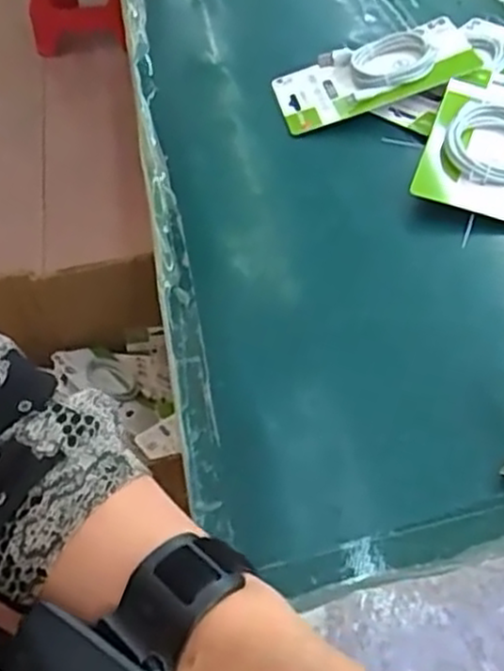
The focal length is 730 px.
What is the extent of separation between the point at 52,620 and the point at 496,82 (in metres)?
0.55

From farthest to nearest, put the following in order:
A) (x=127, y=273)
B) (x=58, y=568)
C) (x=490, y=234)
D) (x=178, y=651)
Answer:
1. (x=127, y=273)
2. (x=490, y=234)
3. (x=58, y=568)
4. (x=178, y=651)

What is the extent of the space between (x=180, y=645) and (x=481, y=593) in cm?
15.6

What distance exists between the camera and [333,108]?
0.65 m

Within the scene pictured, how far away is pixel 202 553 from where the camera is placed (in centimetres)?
30.7

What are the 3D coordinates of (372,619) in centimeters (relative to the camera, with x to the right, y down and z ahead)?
(5.8, 13.4, 35.7)

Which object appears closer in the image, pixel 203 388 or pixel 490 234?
pixel 203 388

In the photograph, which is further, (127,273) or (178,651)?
(127,273)

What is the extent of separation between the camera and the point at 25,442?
331 millimetres

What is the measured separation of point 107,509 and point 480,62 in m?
0.51

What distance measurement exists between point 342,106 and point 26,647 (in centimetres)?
51.1

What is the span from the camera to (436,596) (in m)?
0.36

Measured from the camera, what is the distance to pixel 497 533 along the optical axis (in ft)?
1.26

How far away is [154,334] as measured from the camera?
104.6cm

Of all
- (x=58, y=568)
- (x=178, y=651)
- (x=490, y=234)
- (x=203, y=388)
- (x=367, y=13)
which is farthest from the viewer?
(x=367, y=13)

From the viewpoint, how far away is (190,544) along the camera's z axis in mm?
311

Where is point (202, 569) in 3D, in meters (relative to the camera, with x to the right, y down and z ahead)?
(-0.019, 0.091, 0.296)

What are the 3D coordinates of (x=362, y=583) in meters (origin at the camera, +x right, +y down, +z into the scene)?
(0.055, 0.122, 0.371)

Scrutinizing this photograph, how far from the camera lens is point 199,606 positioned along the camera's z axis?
29.0 cm

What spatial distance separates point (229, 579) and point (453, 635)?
4.82 inches

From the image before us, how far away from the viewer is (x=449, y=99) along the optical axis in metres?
0.60

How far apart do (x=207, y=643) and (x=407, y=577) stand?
0.13 m

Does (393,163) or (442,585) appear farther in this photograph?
(393,163)
